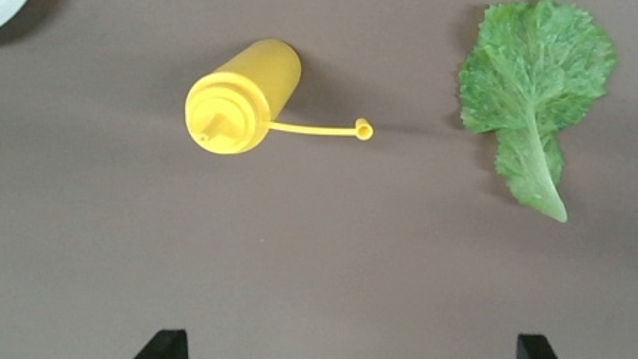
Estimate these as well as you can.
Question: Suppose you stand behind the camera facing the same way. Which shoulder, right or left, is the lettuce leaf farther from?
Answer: Left

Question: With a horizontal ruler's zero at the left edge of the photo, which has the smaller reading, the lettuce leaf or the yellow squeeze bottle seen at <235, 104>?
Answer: The yellow squeeze bottle

